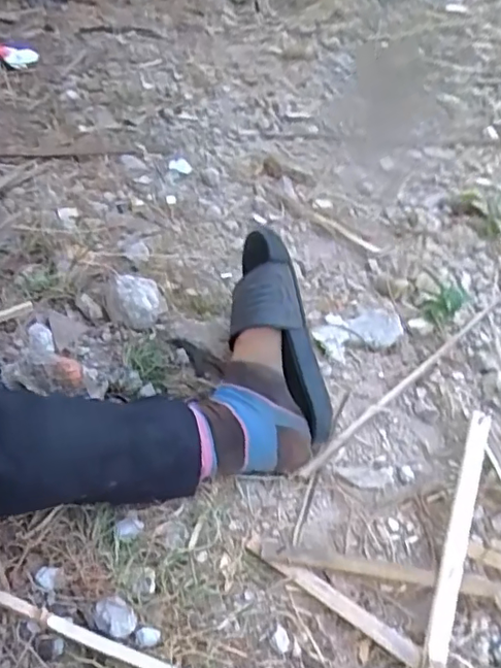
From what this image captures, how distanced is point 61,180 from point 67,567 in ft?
2.437

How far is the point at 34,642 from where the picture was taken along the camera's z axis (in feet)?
1.516

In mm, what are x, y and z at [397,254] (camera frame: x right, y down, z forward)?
(227, -118, 1019)

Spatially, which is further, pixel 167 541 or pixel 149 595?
pixel 167 541

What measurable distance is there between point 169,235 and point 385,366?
0.401 m

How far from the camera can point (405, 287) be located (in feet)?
3.070

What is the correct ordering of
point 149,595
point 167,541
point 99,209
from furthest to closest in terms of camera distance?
1. point 99,209
2. point 167,541
3. point 149,595

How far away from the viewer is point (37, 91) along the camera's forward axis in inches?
51.23

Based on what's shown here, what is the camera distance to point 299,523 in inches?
23.92

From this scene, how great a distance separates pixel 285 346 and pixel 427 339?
0.983 feet

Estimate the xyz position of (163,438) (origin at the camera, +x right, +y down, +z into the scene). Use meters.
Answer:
(-0.087, 0.104, 0.554)

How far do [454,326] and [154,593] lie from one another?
59.2 centimetres

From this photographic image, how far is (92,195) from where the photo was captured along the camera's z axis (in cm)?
103.1

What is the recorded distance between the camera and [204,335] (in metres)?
0.751

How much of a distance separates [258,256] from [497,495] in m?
0.386

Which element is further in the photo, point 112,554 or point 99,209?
point 99,209

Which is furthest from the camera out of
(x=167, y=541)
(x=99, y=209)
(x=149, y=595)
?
(x=99, y=209)

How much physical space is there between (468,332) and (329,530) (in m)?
0.409

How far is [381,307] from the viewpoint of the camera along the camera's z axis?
0.898m

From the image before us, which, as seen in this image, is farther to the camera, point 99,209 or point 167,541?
point 99,209

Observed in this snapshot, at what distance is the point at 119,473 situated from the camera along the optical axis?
20.76 inches

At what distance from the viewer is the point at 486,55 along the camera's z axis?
1.719m

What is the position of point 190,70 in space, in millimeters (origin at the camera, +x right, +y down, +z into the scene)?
(-155, -598, 1455)
